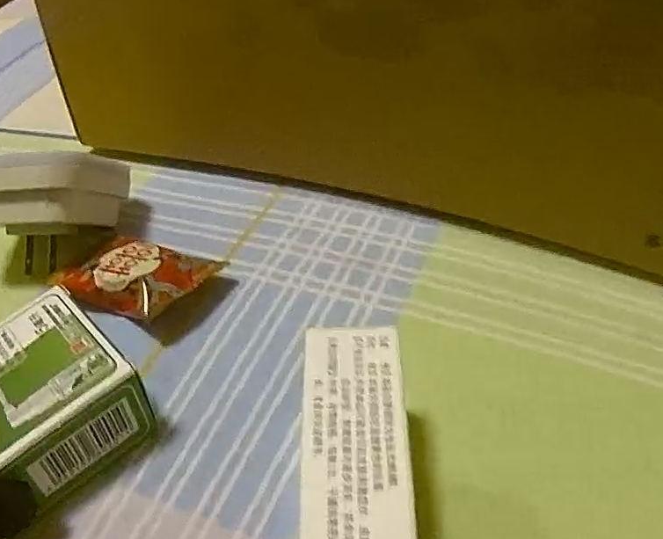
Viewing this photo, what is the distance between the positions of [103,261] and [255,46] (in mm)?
102

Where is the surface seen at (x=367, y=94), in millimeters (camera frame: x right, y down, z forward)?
(13, -68, 247)

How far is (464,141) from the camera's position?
0.243 meters

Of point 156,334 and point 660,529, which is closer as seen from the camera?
point 660,529

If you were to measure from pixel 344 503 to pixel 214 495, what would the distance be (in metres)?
0.071

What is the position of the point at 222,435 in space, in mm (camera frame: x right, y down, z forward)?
(-34, 51, 199)

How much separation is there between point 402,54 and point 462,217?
78mm

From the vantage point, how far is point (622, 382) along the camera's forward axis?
0.207 metres

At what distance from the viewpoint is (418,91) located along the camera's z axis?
0.236 metres

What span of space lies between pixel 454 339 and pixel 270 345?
63 millimetres

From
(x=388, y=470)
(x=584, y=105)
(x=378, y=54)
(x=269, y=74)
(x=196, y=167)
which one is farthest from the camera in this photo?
(x=196, y=167)

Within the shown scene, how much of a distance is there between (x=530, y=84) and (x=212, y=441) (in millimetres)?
159

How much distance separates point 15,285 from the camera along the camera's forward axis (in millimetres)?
262

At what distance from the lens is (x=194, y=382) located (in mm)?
216

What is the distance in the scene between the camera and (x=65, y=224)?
0.810 ft

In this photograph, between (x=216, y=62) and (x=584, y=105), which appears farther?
(x=216, y=62)

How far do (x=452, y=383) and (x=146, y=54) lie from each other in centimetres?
19.2

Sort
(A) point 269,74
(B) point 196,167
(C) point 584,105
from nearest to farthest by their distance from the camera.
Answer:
(C) point 584,105
(A) point 269,74
(B) point 196,167

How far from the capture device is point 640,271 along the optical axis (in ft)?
0.814

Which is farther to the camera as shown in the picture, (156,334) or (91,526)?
(156,334)

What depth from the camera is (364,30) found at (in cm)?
22.8

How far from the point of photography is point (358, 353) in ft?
0.506

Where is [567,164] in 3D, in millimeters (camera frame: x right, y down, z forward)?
(85, -41, 229)
